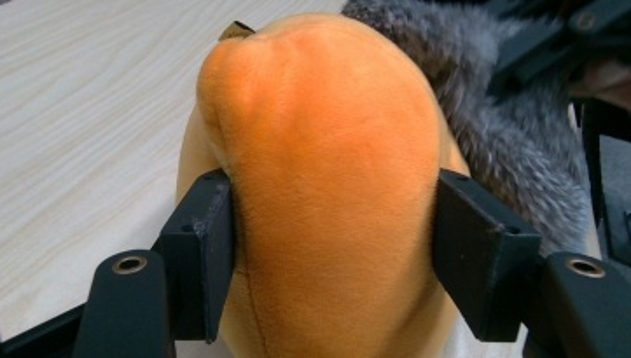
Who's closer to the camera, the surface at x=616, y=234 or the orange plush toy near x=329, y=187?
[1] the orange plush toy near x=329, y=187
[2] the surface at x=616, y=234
1
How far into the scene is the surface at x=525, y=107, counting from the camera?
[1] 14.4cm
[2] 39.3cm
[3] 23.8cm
1
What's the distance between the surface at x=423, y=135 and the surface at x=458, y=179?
1.3cm.
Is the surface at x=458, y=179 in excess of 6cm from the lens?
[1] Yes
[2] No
1
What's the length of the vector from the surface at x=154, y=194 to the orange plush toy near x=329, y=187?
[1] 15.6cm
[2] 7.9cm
1
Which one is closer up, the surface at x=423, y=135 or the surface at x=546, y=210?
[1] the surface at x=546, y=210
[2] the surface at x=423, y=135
2
